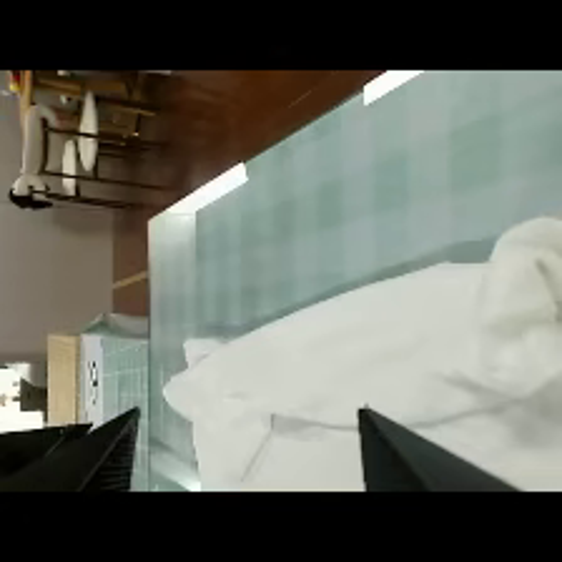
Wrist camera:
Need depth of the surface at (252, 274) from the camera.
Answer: 59.1 cm
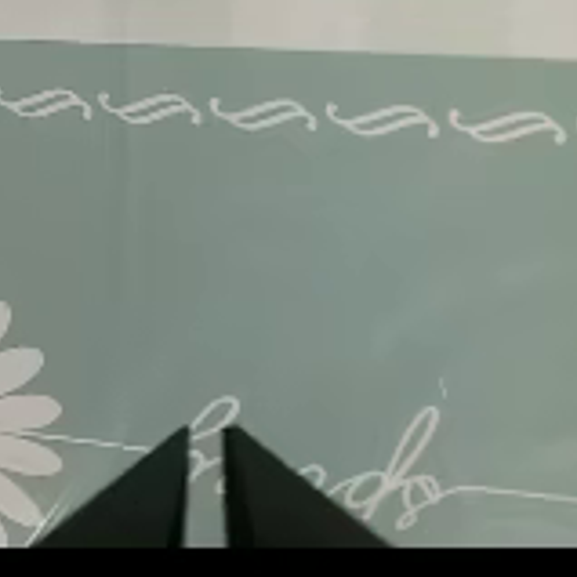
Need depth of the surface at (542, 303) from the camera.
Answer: 26.7 cm
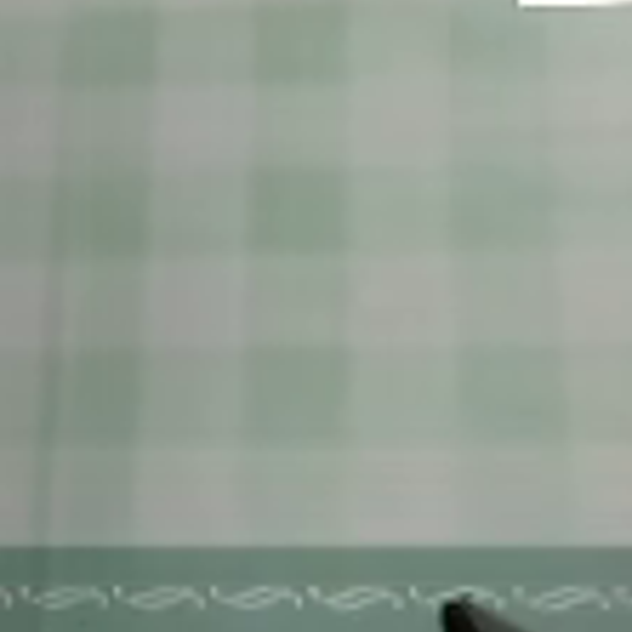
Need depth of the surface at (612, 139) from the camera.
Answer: 52.1 cm
